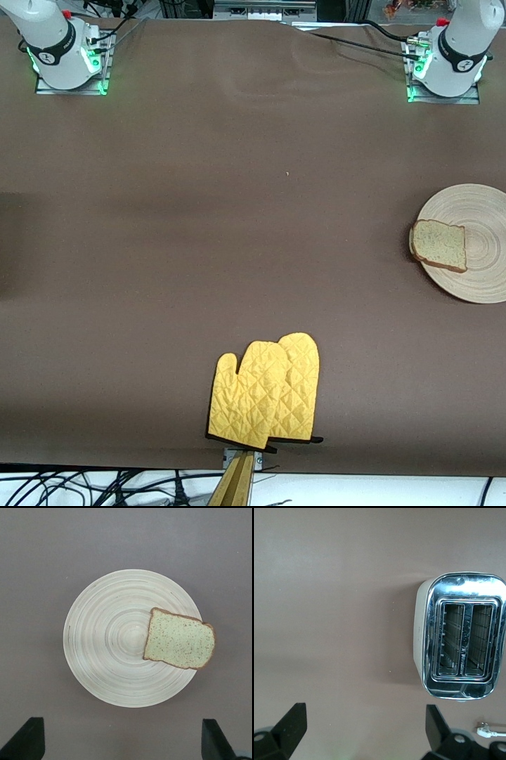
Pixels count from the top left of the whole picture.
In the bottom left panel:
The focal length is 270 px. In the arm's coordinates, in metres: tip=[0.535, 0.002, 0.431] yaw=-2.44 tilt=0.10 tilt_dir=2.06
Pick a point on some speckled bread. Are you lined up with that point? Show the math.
Speckled bread: at (180, 648)
Spot straight below the gripper: (140, 616)
Offset right in the picture ≈ 0.083 m
Offset up in the picture ≈ -0.064 m
Picture right, in the arm's axes = (cos(yaw), sin(yaw)) = (cos(-2.44), sin(-2.44)) = (-0.764, -0.645)
Picture up, in the arm's axes = (-sin(yaw), cos(yaw)) = (0.645, -0.764)
Move = offset right × picture right + offset up × picture up = 0.083 × (-0.764, -0.645) + (-0.064) × (0.645, -0.764) = (-0.105, -0.005) m
New position = tip + move = (0.535, 0.002) + (-0.105, -0.005) = (0.430, -0.003) m
Length of the move = √((-0.105)² + (-0.005)²) = 0.105 m
Lined up (within 0.02 m)? 0.105 ≥ 0.02, so no
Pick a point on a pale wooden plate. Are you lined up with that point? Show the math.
Pale wooden plate: at (112, 641)
Spot straight below the gripper: (140, 616)
Offset right in the picture ≈ -0.063 m
Offset up in the picture ≈ -0.056 m
Picture right, in the arm's axes = (cos(yaw), sin(yaw)) = (cos(-2.44), sin(-2.44)) = (-0.764, -0.645)
Picture up, in the arm's axes = (-sin(yaw), cos(yaw)) = (0.645, -0.764)
Move = offset right × picture right + offset up × picture up = -0.063 × (-0.764, -0.645) + (-0.056) × (0.645, -0.764) = (0.012, 0.083) m
New position = tip + move = (0.535, 0.002) + (0.012, 0.083) = (0.547, 0.085) m
Length of the move = √(0.012² + 0.083²) = 0.084 m
Lined up (within 0.02 m)? 0.084 ≥ 0.02, so no
